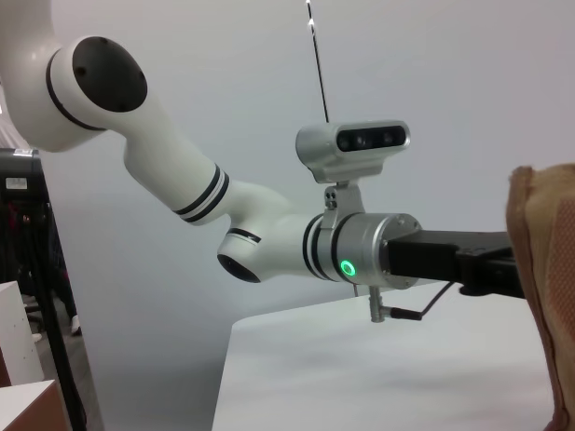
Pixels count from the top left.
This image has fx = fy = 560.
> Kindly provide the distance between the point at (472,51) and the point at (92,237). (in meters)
0.605
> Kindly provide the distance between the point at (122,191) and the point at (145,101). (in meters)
0.332
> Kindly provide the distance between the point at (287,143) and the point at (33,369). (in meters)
2.339
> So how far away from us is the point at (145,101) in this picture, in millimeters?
510
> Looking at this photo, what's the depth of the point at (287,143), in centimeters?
81.5
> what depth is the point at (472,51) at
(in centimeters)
80.4
